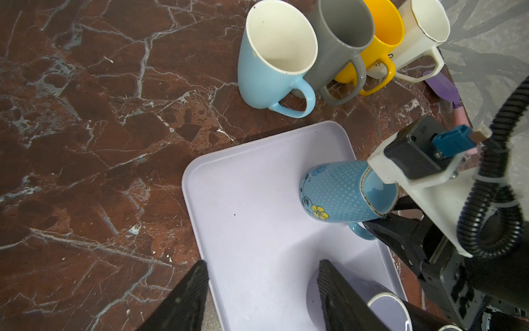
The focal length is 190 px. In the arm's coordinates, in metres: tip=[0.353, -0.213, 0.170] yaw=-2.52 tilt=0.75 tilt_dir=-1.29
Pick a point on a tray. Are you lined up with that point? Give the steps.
Tray: pixel (251, 223)
Spot straight below the gripper: (225, 236)
Error right in the image ≈ 0.035 m
Error up in the image ≈ 0.014 m
Image right, in the arm's axes = (cos(yaw), sin(yaw)) = (cos(-2.52), sin(-2.52)) = (-0.813, -0.582)
Image up, in the arm's axes = (-sin(yaw), cos(yaw)) = (0.582, -0.813)
Move = error right × image right + error up × image up = 0.035 × (-0.813, -0.582) + 0.014 × (0.582, -0.813) = (-0.020, -0.032) m
Target = tip + move = (0.353, -0.213) + (-0.020, -0.032) = (0.333, -0.245) m
Distance to move = √((-0.020)² + (-0.032)²) = 0.038 m
Lined up (within 0.02 m)? 0.038 ≥ 0.02, so no
